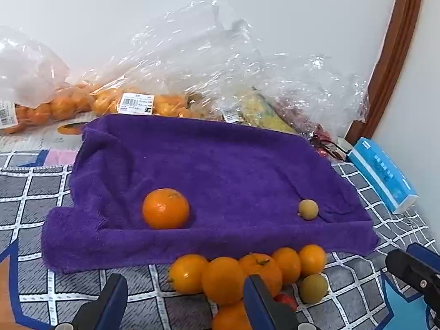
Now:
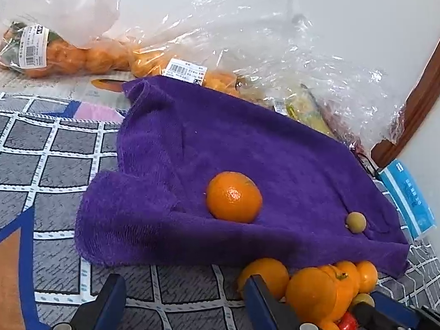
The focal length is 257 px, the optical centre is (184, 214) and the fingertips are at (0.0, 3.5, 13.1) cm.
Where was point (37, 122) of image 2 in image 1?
[15, 174]
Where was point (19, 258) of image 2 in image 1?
[9, 275]
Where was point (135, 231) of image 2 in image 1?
[78, 246]
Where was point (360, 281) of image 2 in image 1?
[300, 264]
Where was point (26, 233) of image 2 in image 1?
[13, 258]
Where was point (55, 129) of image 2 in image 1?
[30, 177]
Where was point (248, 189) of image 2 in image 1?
[173, 201]
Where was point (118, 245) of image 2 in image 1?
[71, 258]
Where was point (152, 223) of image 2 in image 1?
[87, 239]
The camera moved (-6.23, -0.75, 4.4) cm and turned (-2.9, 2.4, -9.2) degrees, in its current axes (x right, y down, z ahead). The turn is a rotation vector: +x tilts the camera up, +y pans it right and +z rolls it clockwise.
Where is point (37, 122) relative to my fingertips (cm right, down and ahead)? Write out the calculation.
In image 1: (15, 174)
Lens distortion: too large to triangulate
Estimated depth: about 19.3 cm
Right of the camera: about -13.3 cm
Down from the camera: about -8.3 cm
From the fingertips = (right, down, depth) - fingertips = (-13.3, -8.3, 19.3) - (0.0, 3.5, 13.1) = (-13.3, -11.8, 6.2) cm
Would the fingertips close on that exact spot? no
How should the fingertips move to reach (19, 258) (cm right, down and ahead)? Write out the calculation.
In image 1: (9, 275)
Lens distortion: too large to triangulate
Estimated depth: about 11.9 cm
Right of the camera: about -9.1 cm
Down from the camera: about 2.4 cm
From the fingertips = (right, down, depth) - fingertips = (-9.1, 2.4, 11.9) - (0.0, 3.5, 13.1) = (-9.1, -1.1, -1.2) cm
Would the fingertips close on that exact spot? no
